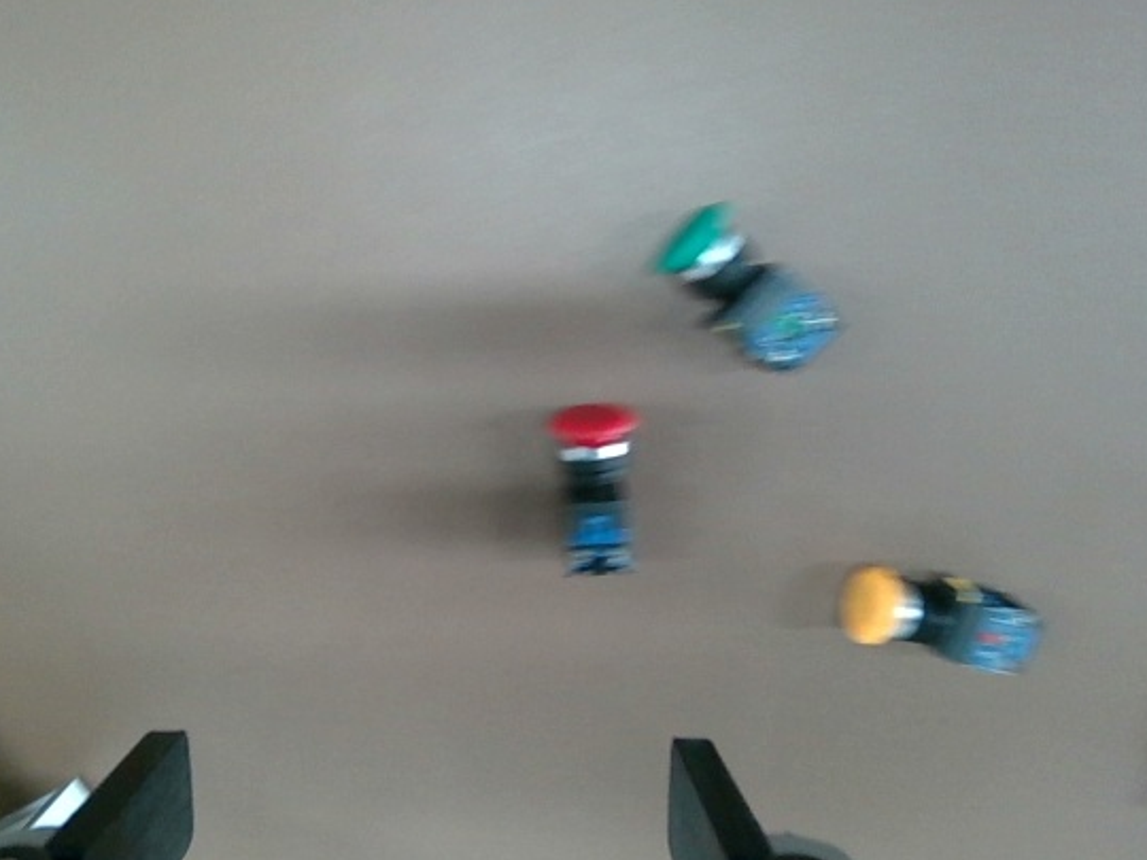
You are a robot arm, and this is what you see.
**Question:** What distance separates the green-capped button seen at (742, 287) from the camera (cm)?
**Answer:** 36.3

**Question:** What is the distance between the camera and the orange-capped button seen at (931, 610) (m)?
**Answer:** 0.396

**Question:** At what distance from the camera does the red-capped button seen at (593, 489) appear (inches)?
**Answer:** 15.3

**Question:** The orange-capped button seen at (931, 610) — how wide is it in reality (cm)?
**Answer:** 3.8

